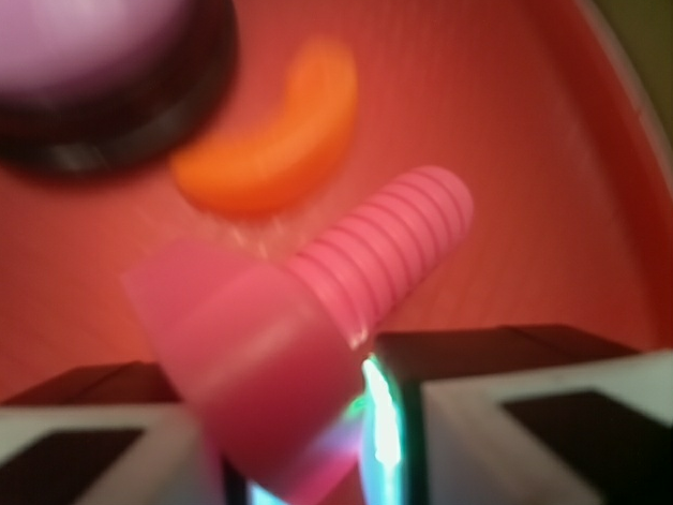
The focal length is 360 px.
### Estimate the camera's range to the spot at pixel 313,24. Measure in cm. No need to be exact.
About 12 cm from the camera.

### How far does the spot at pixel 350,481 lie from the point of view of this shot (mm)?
The depth is 89 mm.

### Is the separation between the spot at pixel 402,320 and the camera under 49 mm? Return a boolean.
False

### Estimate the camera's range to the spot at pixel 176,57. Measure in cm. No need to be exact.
It's 8 cm away.

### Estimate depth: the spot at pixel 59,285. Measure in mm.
Close to 85 mm.

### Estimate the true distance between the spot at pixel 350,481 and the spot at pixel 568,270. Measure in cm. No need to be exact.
It's about 10 cm.

